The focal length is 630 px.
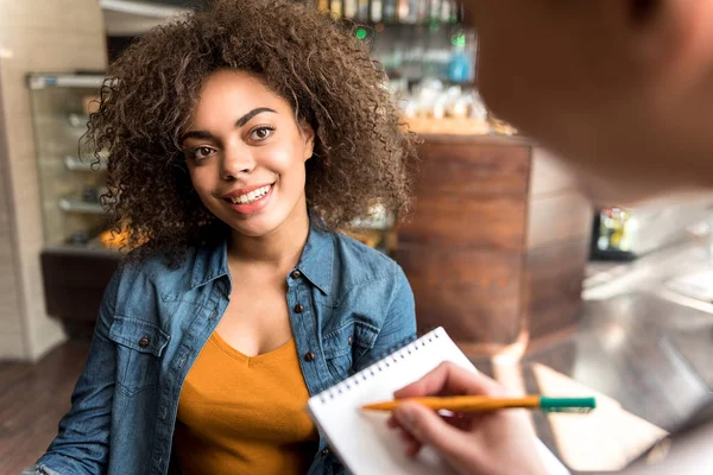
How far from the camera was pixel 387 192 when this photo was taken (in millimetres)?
1483

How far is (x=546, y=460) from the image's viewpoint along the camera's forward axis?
730mm

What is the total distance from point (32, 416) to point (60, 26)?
202 cm

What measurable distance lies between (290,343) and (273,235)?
0.21 meters

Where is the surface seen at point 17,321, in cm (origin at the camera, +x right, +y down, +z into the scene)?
(-177, 44, 330)

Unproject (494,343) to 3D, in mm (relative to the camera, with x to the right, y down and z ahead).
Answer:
(735, 564, 3357)

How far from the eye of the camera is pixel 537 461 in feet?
2.02

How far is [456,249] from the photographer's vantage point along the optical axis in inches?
128

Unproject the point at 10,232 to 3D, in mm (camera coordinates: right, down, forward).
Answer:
(-1750, -27, 3197)

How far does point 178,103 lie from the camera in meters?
1.13

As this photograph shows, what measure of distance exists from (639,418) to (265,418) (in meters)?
2.22

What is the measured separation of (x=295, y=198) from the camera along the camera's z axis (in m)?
1.19

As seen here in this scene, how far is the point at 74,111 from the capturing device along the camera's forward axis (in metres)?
3.38

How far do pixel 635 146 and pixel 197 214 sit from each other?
115 centimetres

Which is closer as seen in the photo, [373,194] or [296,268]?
[296,268]

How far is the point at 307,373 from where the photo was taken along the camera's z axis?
1.15 metres

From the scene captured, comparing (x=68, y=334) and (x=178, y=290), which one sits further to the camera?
(x=68, y=334)

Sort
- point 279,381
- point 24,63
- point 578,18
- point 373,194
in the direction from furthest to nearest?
point 24,63 > point 373,194 > point 279,381 > point 578,18

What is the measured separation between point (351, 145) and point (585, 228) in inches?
98.3

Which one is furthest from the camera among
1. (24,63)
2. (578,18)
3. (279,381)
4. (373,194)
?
(24,63)

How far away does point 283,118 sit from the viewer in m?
1.17

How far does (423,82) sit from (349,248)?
3.81 m

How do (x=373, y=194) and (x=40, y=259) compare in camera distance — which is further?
(x=40, y=259)
